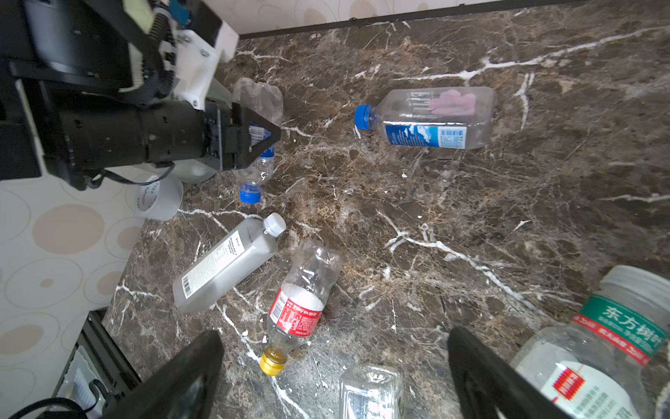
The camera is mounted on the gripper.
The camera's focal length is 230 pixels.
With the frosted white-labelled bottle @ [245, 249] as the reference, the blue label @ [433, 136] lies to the right in the picture.
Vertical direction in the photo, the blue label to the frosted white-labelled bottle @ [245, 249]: down.
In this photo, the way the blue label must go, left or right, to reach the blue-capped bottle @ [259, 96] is left.
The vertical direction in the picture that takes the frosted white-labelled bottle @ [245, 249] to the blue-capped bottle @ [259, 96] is up.
